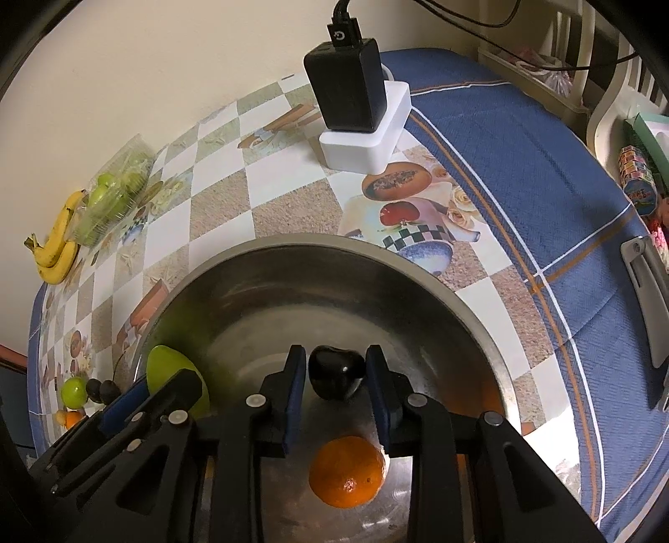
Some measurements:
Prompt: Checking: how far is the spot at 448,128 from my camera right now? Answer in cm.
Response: 18.2 cm

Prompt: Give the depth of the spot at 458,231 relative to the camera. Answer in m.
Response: 0.147 m

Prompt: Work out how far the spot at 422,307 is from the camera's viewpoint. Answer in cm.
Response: 11.5 cm

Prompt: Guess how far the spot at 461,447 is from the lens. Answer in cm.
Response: 6.4 cm

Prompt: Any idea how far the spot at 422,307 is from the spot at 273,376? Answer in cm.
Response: 7.3 cm

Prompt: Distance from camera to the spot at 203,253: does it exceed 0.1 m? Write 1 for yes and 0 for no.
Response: 1

